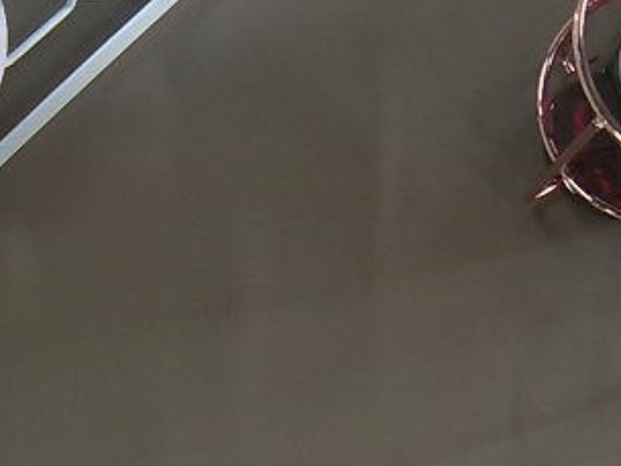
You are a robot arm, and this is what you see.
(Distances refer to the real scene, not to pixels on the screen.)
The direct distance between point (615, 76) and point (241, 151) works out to 16.2 centimeters.
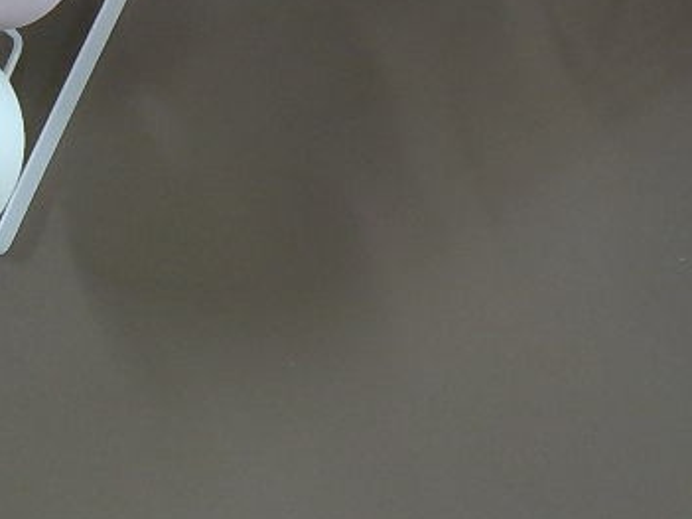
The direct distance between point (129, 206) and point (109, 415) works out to 8.4 centimeters.
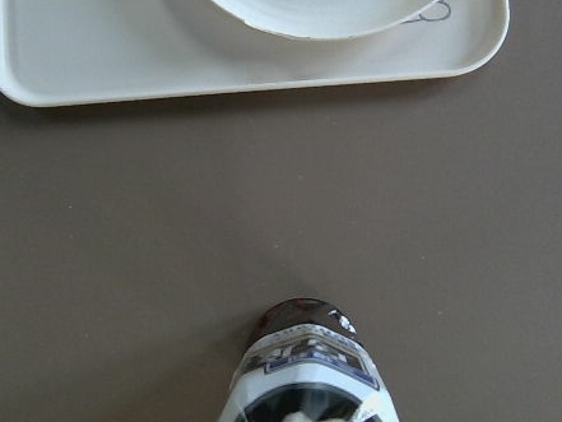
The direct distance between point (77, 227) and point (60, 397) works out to 10.3 centimeters.
